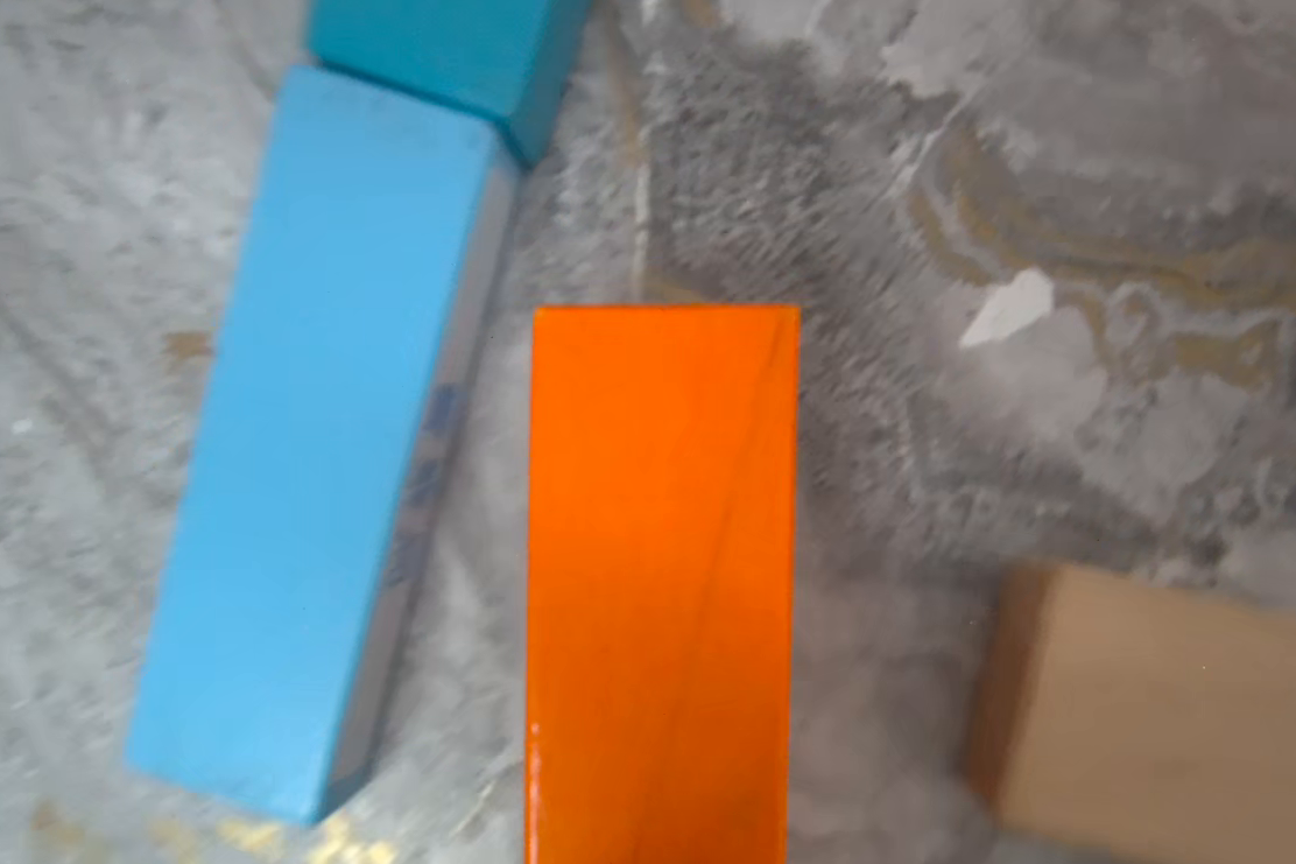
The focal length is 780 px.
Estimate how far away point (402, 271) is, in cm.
9.6
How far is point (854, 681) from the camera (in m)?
0.107
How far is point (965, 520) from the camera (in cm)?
10.5
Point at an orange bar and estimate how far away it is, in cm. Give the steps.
Position in the image: (657, 387)
Endpoints: (527, 734), (787, 739)
Apparent span = sqrt((787 - 527)^2 + (739 - 734)^2) = 260 px
True span: about 2.7 cm
Distance from the camera = focal length * true span / apparent span = 780 * 2.7 / 260 = 8.1 cm
